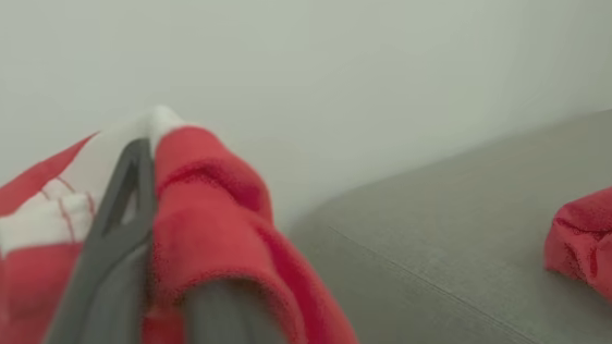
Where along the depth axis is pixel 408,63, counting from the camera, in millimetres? 837
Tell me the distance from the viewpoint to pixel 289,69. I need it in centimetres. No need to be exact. 68
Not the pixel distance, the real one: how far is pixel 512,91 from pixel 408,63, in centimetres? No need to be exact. 31
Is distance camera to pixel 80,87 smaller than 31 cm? no
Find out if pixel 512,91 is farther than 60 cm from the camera yes
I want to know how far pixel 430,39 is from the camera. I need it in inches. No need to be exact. 34
